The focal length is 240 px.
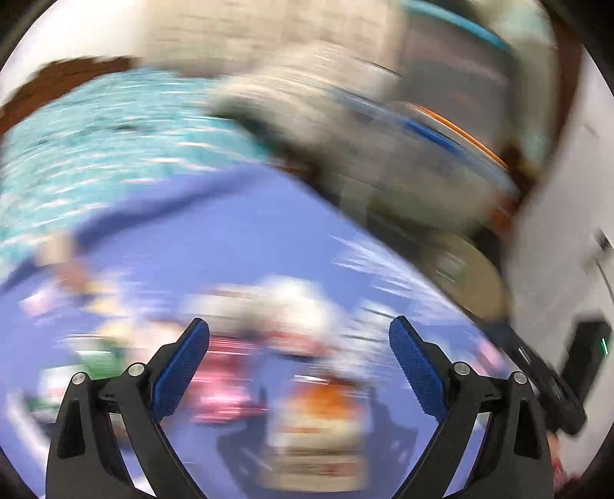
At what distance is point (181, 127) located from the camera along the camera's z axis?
56.6cm

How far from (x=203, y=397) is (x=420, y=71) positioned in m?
0.676

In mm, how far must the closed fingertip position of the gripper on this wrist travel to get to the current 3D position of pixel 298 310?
86

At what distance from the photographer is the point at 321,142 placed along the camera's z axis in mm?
542

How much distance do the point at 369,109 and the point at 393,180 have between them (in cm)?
17.8

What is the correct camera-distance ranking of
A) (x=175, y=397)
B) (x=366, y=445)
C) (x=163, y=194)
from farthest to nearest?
(x=163, y=194) → (x=366, y=445) → (x=175, y=397)

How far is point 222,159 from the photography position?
0.513 metres

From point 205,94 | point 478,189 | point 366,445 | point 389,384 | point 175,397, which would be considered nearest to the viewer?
point 175,397

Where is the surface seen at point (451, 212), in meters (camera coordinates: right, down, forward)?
(0.362, -0.110, 0.479)

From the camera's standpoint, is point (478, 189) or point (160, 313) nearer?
point (160, 313)

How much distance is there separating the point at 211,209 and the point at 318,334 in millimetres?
287

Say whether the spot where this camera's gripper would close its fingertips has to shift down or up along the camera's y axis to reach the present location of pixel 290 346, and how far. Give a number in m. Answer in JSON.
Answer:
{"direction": "down", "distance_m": 0.047}

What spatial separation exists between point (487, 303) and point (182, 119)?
3.287 ft

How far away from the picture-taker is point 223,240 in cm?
33.2

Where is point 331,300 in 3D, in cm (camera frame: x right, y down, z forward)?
(3.7, 5.2, 28.5)

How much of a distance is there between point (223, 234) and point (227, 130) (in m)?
0.407

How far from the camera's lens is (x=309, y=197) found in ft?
1.428

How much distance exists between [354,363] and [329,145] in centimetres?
52.0

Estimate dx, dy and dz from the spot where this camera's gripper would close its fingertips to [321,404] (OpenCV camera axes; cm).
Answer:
(1.8, 9.6, 5.0)

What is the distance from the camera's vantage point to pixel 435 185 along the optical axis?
0.457m

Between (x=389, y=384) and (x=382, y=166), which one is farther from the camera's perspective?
(x=382, y=166)

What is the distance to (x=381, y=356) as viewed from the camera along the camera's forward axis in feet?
0.785

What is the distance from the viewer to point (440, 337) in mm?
261

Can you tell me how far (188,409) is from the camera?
6.68 inches

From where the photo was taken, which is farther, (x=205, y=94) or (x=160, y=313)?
(x=205, y=94)

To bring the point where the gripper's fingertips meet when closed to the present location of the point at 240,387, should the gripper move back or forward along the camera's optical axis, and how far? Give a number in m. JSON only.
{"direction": "forward", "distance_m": 0.046}

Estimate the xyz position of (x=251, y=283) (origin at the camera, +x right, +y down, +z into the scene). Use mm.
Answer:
(-61, 32, 285)
